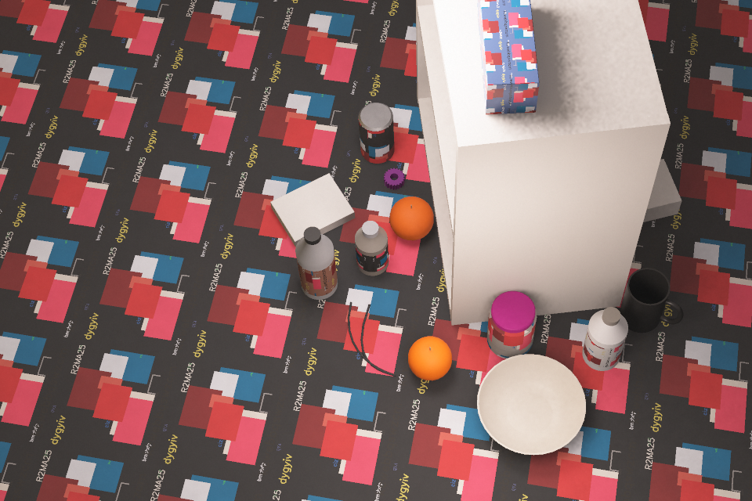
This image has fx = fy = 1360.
Looking through the camera, the bottle seen at 371,249 is about 2.46 meters away.
The vector from the bottle seen at 371,249 to the box seen at 507,56 has a length of 0.61 meters.
From the point at 500,380 to the point at 450,301 it is 0.18 meters.
The camera sees the box seen at 507,56 at a depth of 1.95 meters.
Measured from the camera, the point at 429,345 is 2.39 meters away.
The point at 381,251 has a depth from the camera of 2.48 meters.
Compared with the point at 502,91, the point at 400,219 is farther from the lens by 0.58 meters.
